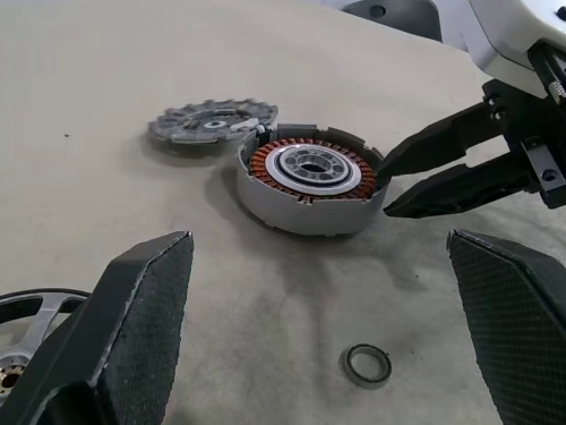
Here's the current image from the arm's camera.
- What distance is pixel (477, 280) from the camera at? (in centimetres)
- Estimated at 9.2 cm.
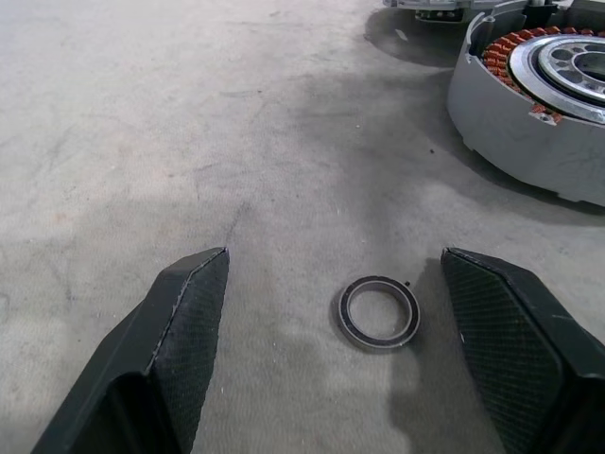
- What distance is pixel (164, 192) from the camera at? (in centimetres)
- Estimated at 12.3 cm.
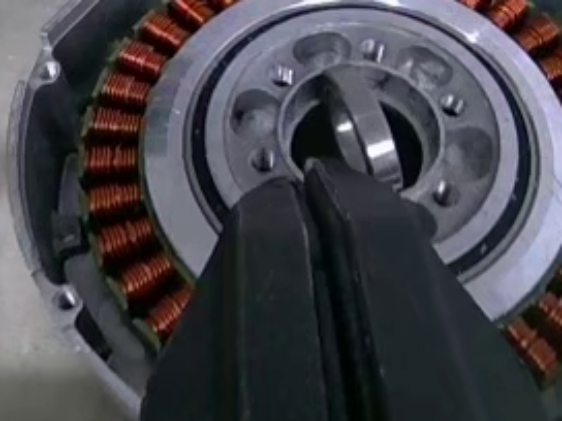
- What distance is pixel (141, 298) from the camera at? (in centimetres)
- Estimated at 11.0 cm.
